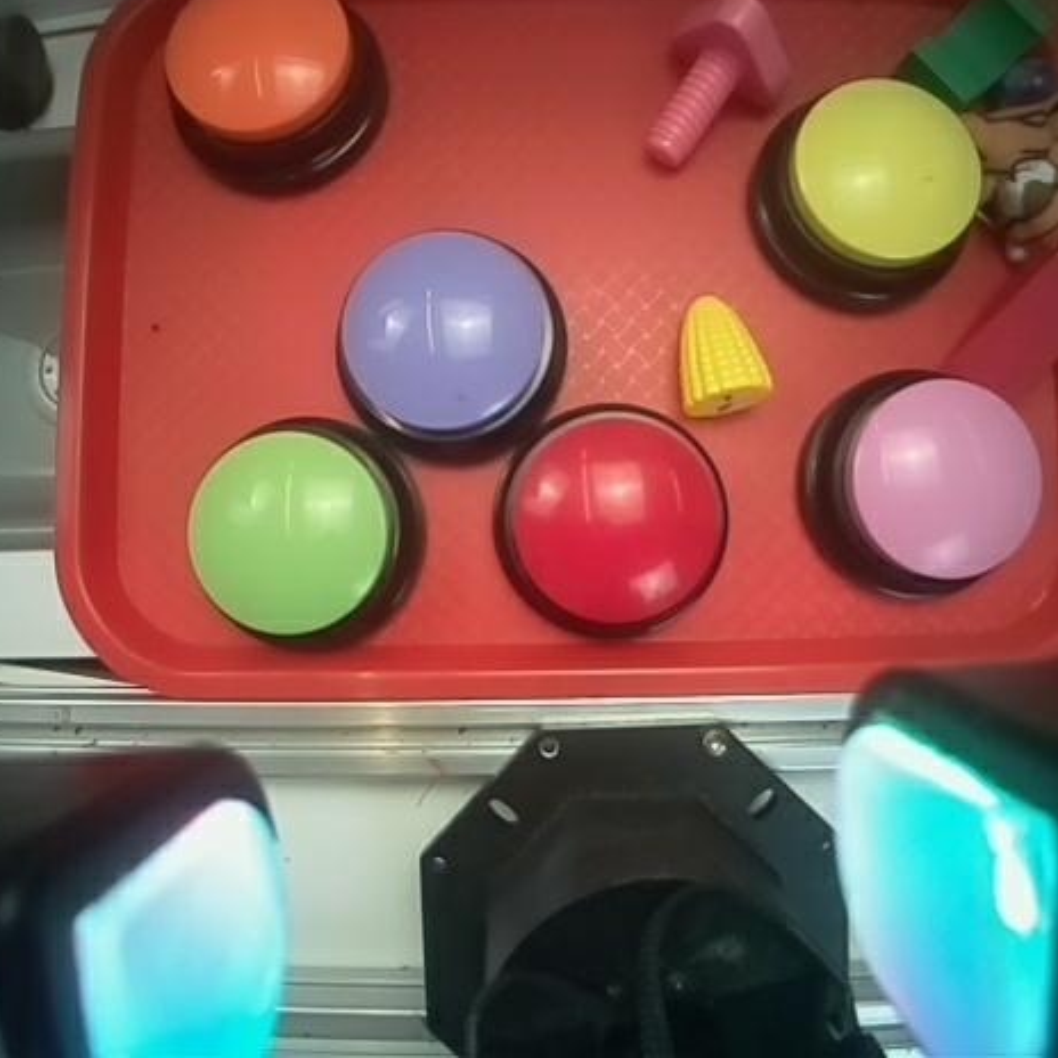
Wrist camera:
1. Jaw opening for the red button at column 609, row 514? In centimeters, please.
7.9 centimeters
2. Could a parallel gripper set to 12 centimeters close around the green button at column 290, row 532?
yes
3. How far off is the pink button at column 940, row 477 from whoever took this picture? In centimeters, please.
26.3 centimeters
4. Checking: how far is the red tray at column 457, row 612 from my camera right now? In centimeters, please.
29.1 centimeters
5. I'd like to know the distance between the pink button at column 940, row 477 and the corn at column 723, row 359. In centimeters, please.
8.8 centimeters
